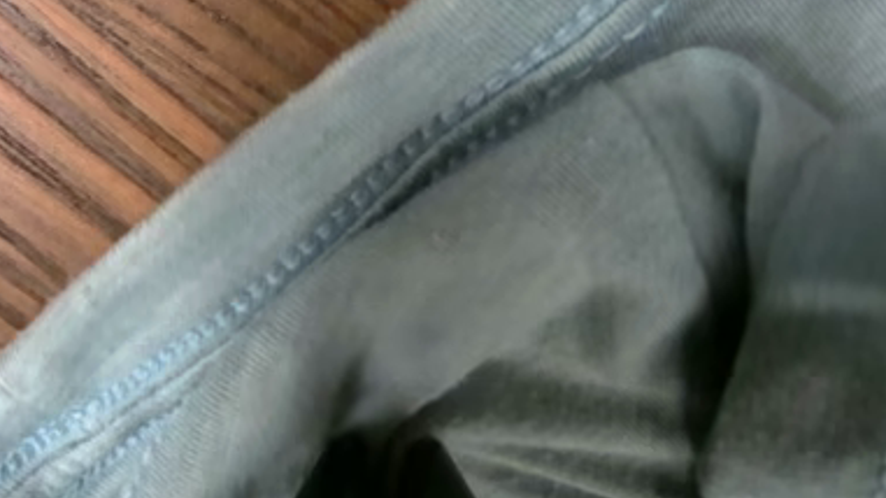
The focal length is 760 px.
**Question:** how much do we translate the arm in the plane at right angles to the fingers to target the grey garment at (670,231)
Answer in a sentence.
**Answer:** The sideways and vertical offset from the gripper's axis to the grey garment at (670,231) is 0.032 m to the right and 0.032 m up.

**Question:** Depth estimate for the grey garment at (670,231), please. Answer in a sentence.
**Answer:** Looking through the camera, the grey garment at (670,231) is about 0.084 m away.

